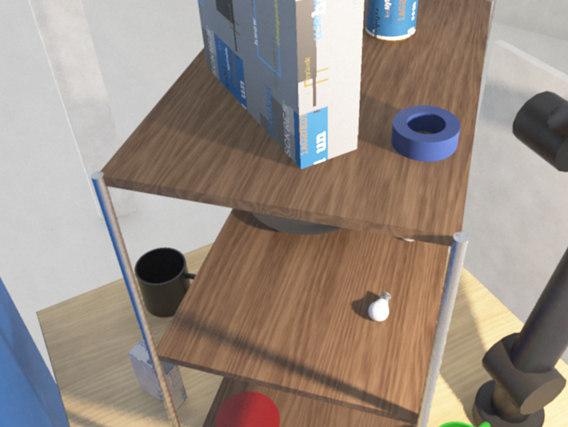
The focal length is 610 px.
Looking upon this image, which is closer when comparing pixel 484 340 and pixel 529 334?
pixel 529 334

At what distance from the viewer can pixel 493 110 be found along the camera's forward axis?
1.31m

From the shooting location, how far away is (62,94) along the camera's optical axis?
2106 millimetres

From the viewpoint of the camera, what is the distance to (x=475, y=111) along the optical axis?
550mm

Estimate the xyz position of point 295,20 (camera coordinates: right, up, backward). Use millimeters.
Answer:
(8, 131, -414)

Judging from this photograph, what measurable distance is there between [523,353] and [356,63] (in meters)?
0.48

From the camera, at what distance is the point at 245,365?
657mm

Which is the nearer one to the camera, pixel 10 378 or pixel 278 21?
pixel 278 21

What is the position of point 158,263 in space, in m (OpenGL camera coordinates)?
(-0.220, -0.089, -1.070)

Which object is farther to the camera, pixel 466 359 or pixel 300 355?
pixel 466 359

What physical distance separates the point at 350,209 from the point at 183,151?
6.29 inches

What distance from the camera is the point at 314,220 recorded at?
0.47 meters

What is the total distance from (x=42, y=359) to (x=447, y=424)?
75.0cm

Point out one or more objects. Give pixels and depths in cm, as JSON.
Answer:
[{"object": "bulb", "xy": [380, 308], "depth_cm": 68.0}, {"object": "box", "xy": [150, 379], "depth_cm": 89.3}, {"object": "mug", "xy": [162, 271], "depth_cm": 108.6}]

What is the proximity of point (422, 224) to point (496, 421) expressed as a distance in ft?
1.71

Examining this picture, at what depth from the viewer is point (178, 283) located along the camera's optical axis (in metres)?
1.01

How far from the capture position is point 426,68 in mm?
611

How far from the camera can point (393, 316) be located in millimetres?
698
